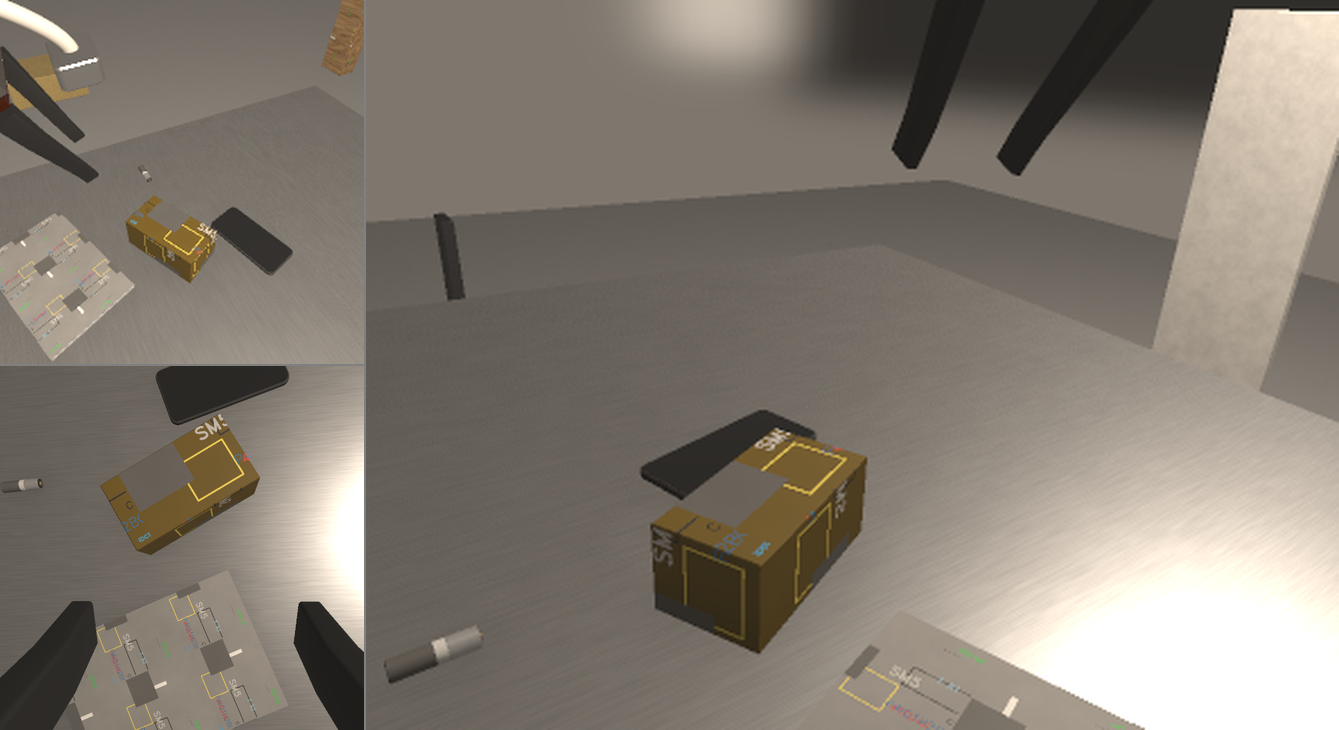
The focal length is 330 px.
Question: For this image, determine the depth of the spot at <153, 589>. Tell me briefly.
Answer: Somewhere near 414 mm.

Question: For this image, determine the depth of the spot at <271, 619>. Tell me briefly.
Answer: Somewhere near 394 mm.

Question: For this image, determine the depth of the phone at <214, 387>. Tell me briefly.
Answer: Somewhere near 419 mm.

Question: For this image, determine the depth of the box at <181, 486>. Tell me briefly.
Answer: Somewhere near 349 mm.

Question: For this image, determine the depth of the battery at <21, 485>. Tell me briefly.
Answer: Somewhere near 433 mm.

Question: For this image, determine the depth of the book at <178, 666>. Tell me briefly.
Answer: Somewhere near 393 mm.

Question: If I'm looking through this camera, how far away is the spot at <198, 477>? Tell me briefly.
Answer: About 348 mm.

